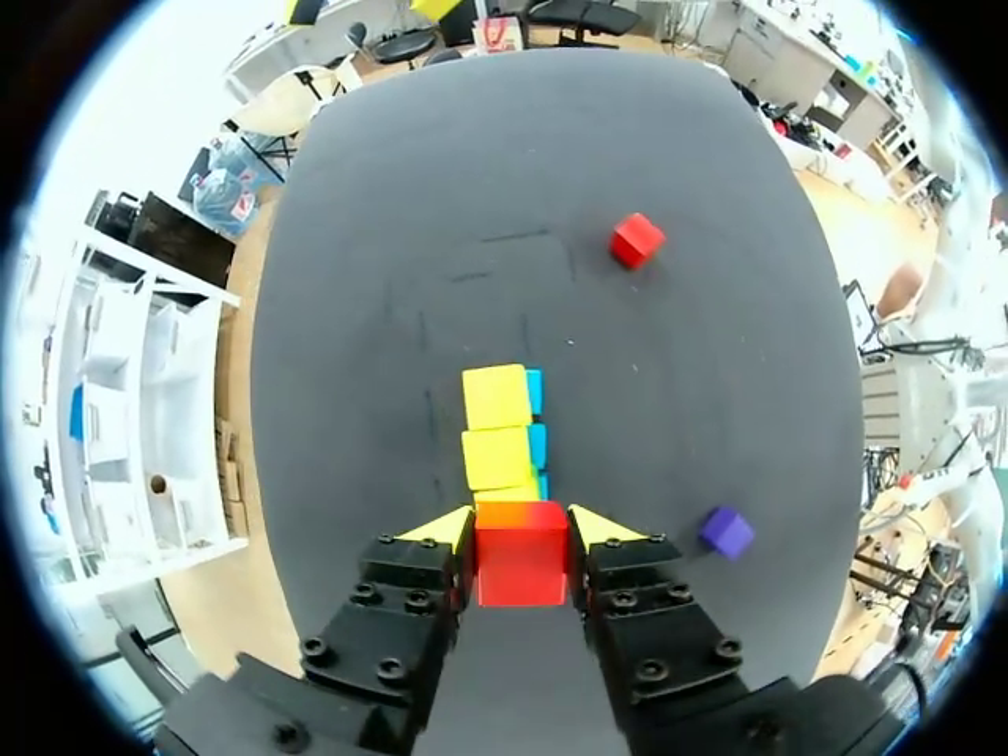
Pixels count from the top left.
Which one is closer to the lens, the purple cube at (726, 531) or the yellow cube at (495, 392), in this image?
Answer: the yellow cube
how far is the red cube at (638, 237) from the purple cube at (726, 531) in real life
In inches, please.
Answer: ~9.4in
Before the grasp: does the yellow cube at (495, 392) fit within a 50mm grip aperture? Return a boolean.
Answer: true
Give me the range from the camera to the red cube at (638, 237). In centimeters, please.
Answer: ~22.8cm
